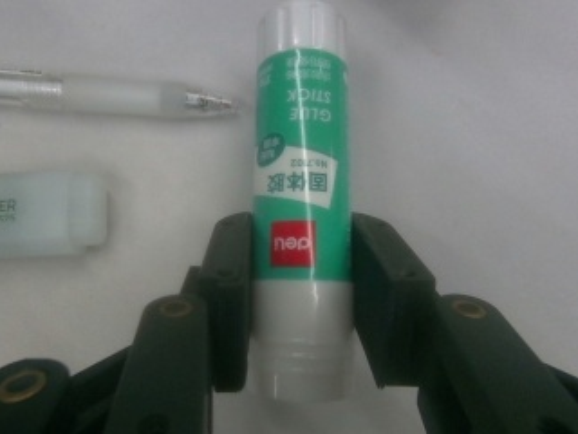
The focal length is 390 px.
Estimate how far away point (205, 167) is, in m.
0.126
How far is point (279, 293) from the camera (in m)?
0.074
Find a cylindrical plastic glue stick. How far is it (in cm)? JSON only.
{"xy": [304, 310], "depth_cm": 7.3}
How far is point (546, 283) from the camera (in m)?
0.119
